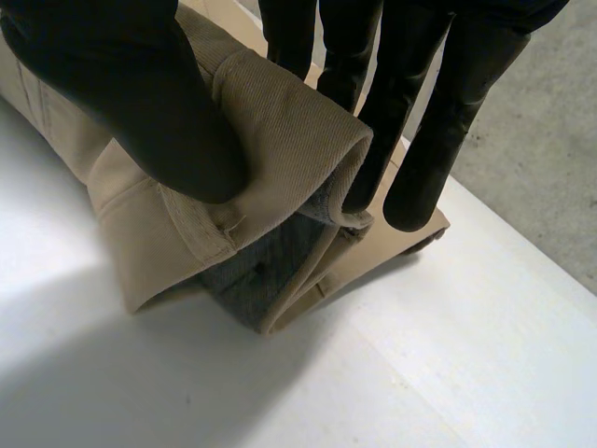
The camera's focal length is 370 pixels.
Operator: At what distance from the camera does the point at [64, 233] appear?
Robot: About 0.158 m.
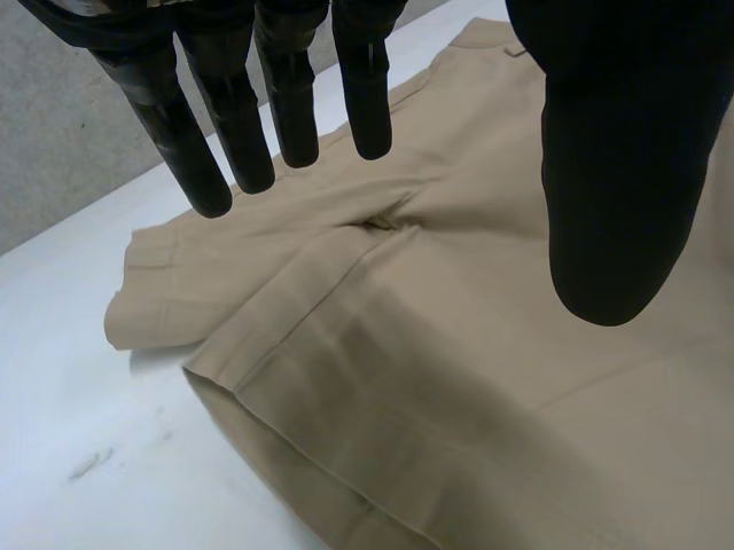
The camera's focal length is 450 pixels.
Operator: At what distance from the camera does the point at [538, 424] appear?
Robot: About 0.189 m.
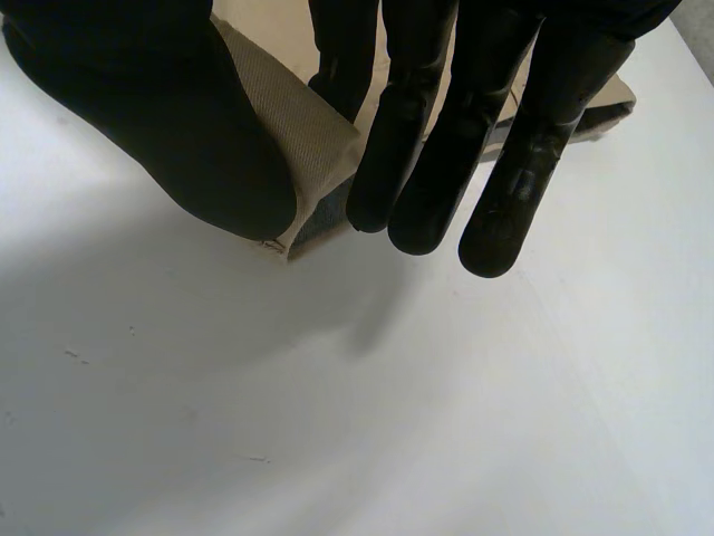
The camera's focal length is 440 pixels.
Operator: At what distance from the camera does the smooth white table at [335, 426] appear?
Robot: About 0.163 m.
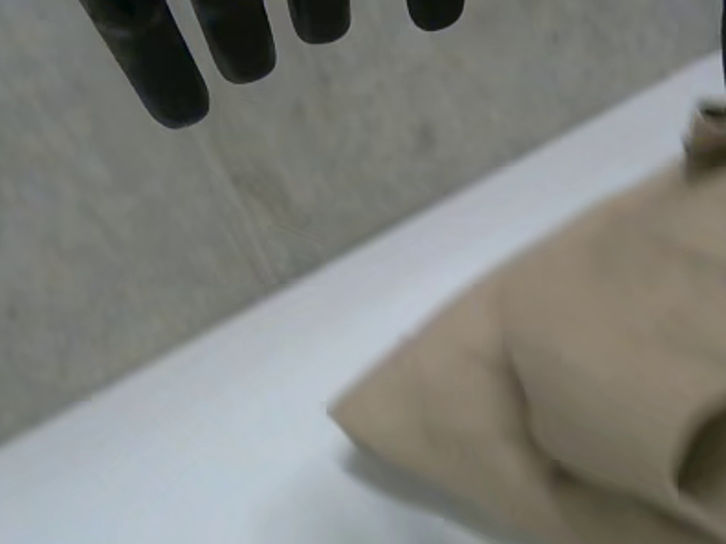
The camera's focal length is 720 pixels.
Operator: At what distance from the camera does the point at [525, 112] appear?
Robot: About 0.804 m.
